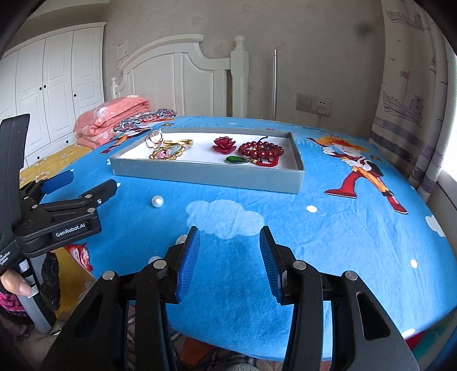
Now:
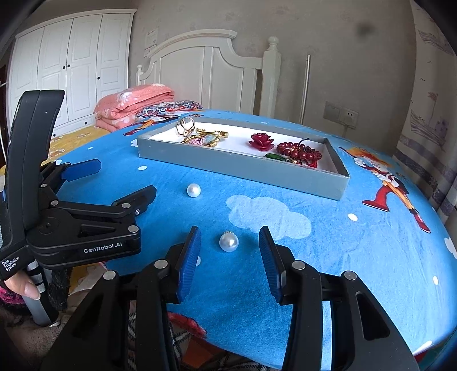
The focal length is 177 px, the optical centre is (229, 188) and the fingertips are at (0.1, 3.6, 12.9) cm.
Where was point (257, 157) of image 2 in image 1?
[215, 164]
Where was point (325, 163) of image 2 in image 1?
[289, 157]
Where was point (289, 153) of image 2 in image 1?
[249, 154]
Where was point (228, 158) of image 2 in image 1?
[186, 168]
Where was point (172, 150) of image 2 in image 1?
[141, 166]
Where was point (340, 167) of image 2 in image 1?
[298, 161]
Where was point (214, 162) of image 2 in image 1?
[178, 172]
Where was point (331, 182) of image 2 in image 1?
[286, 178]
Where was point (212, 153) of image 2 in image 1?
[175, 165]
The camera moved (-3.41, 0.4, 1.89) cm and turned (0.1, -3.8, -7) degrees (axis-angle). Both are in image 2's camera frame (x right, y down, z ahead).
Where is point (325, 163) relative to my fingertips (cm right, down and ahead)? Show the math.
In image 1: (289, 157)
Lens distortion: too large to triangulate
Depth by eye ≈ 25.4 cm
Right of the camera ≈ 15.5 cm
Down from the camera ≈ -4.1 cm
Offset = (right, down, depth) − fingertips = (15.5, -4.1, 25.4) − (0.1, 3.6, 12.9) = (15.4, -7.7, 12.5) cm
Between the fingers? no
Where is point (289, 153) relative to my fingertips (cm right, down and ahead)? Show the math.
In image 1: (249, 154)
Lens distortion: too large to triangulate
Depth by eye ≈ 25.2 cm
Right of the camera ≈ 9.0 cm
Down from the camera ≈ -5.2 cm
Offset = (right, down, depth) − fingertips = (9.0, -5.2, 25.2) − (0.1, 3.6, 12.9) = (8.9, -8.8, 12.3) cm
Between the fingers? no
